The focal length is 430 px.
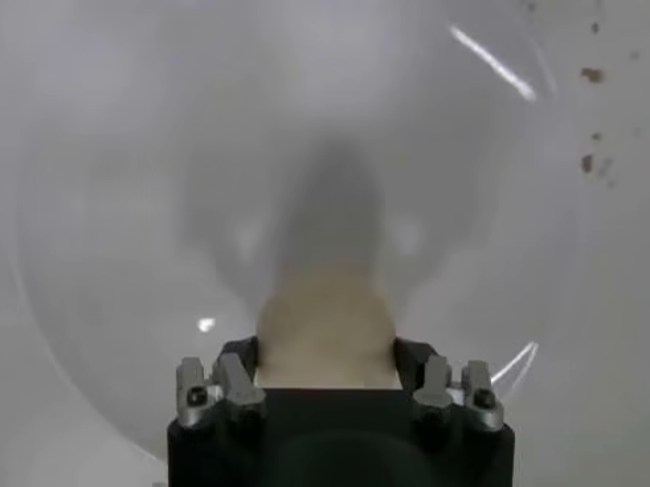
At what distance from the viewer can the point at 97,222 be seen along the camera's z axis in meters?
0.243

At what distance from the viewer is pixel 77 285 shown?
0.243m

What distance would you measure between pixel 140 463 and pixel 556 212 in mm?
298

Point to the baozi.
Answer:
[327, 324]

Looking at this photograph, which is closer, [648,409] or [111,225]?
[111,225]

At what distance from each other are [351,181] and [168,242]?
11.4cm

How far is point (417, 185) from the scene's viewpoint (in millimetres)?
266

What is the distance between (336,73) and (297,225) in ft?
0.305

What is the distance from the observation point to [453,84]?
10.40 inches

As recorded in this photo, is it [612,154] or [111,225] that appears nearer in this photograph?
[111,225]

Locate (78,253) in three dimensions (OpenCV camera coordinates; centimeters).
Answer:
(-14.2, 0.6, 24.2)

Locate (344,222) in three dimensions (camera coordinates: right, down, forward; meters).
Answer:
(0.012, -0.012, 0.262)

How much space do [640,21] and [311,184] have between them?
0.760 ft

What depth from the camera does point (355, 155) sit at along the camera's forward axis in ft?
0.856

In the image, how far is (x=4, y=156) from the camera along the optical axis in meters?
0.239

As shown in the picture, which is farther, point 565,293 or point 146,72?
point 565,293

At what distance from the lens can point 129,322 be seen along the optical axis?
9.77 inches

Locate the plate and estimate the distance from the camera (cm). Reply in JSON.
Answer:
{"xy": [117, 199], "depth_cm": 24.4}

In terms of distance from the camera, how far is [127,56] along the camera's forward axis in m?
0.239
